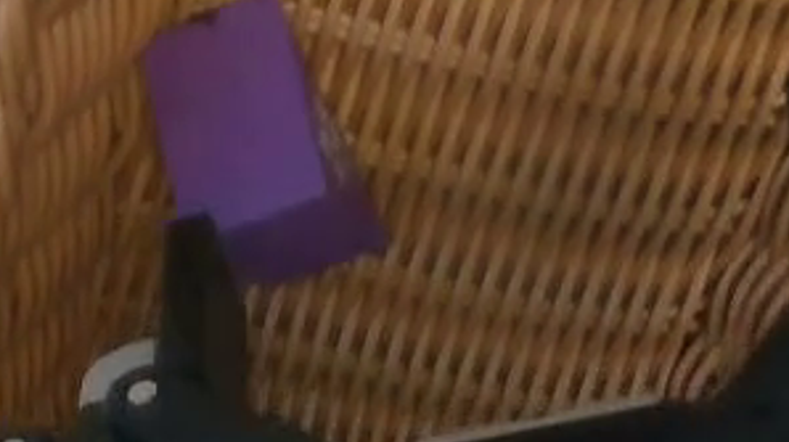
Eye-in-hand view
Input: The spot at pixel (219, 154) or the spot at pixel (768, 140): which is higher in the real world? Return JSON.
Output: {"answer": "spot at pixel (219, 154)"}
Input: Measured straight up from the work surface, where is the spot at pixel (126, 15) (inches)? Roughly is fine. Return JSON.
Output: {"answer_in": 1}
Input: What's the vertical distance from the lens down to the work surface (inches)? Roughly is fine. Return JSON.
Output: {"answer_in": 12}
